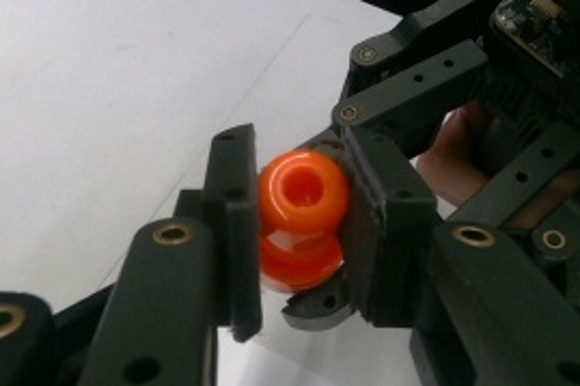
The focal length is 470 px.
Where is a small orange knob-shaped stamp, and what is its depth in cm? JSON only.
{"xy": [300, 180], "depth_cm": 10.7}
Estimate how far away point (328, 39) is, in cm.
36.4
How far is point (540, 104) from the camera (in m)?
0.132
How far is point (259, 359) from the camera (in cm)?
19.3
